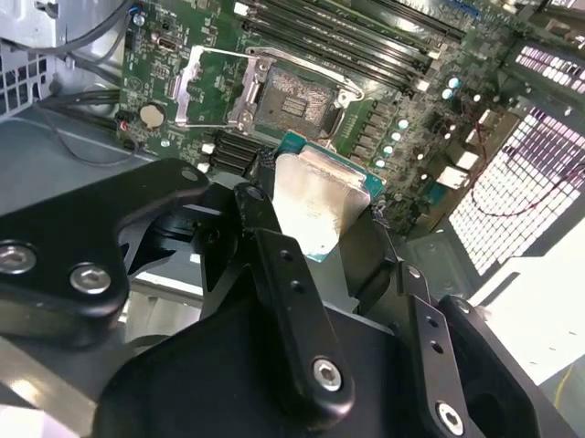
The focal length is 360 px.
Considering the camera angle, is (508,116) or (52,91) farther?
(52,91)

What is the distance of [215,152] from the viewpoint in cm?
33.0

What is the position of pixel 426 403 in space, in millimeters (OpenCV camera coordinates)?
(25, 34, 66)

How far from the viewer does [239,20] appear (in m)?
0.27

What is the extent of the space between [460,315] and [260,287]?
0.211 feet

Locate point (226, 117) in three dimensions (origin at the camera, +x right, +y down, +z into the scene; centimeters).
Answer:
(-5.6, -8.8, 31.7)

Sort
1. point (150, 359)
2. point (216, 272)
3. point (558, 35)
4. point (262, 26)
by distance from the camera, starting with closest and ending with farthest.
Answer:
point (150, 359) < point (216, 272) < point (558, 35) < point (262, 26)

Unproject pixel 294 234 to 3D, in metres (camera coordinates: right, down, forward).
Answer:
(0.002, 0.007, 0.159)

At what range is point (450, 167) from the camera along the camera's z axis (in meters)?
0.31

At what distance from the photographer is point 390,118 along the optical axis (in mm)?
313

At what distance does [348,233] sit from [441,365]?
0.266 feet

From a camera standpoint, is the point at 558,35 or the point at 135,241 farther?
the point at 558,35

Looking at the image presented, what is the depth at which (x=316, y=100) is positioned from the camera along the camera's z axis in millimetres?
303

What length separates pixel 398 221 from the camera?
0.38 metres

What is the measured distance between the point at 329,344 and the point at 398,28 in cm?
27.2

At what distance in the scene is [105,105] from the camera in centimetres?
32.9

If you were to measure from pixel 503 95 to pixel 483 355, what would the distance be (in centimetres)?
27.1

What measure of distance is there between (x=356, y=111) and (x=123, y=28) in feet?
0.64

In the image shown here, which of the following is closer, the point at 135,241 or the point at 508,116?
the point at 135,241

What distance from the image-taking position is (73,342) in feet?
0.19

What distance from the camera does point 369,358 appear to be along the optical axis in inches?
3.09

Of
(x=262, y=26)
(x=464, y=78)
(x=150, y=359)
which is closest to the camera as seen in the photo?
(x=150, y=359)

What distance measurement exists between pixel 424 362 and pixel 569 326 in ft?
1.71
